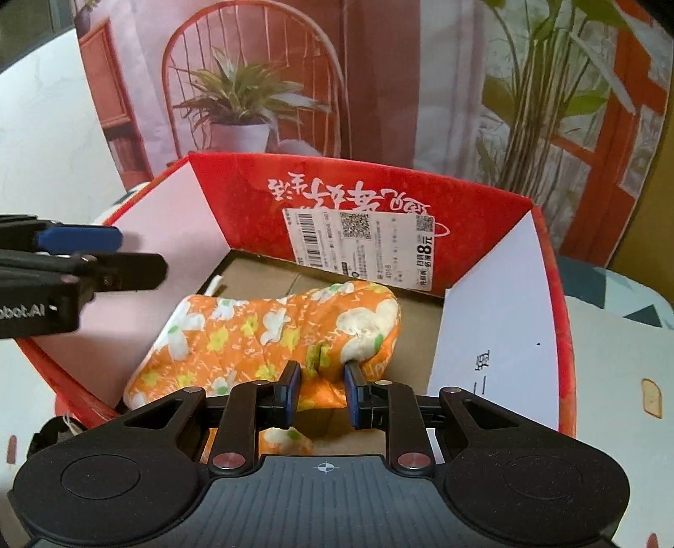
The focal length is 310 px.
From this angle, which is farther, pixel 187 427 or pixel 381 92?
pixel 381 92

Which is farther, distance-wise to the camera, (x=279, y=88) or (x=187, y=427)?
(x=279, y=88)

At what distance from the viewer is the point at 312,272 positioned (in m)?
0.311

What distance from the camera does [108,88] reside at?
526 mm

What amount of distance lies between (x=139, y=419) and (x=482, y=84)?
1.590ft

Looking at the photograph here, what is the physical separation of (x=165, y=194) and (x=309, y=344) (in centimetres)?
19.9

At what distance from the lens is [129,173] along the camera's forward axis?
0.737 m

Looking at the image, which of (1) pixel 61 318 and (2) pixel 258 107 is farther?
(2) pixel 258 107

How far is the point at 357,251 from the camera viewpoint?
267 millimetres

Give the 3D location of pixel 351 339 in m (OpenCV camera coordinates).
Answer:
(0.013, 0.021, 0.145)

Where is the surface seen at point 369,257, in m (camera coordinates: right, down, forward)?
(0.040, -0.031, 0.267)

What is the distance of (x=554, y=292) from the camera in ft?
0.420

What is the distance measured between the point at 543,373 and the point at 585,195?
0.421 metres

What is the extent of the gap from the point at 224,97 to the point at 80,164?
0.729 m

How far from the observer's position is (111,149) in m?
0.688

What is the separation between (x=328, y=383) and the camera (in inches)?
5.80

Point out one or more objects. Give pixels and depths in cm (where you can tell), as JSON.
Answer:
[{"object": "orange floral cloth", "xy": [270, 337]}, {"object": "red cardboard box", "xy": [379, 190], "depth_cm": 22.1}, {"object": "white shipping label", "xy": [362, 249], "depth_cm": 26.4}]

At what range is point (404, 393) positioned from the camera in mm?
91
